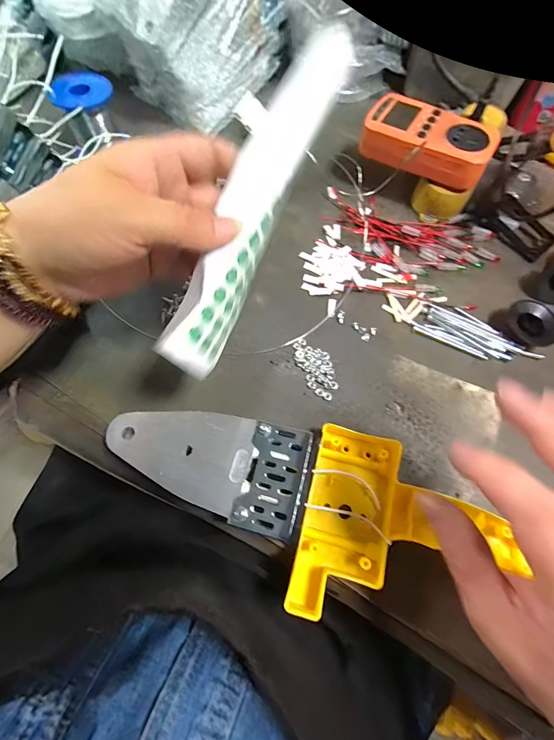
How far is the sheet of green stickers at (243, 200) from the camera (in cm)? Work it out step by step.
Endpoints: (337, 22), (177, 368)
True span ≈ 23.1 cm
Span in the image = sqrt((337 - 177)^2 + (368 - 22)^2) = 381 px
Focal length ≈ 340 px
Depth = focal length * true span / span in the image = 340 * 23.1 / 381 = 20.6 cm
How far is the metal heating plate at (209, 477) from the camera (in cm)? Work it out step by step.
Endpoints: (104, 440), (308, 485)
True span ≈ 15.4 cm
Span in the image = sqrt((308 - 104)^2 + (485 - 440)^2) = 209 px
Depth = focal length * true span / span in the image = 340 * 15.4 / 209 = 25.1 cm
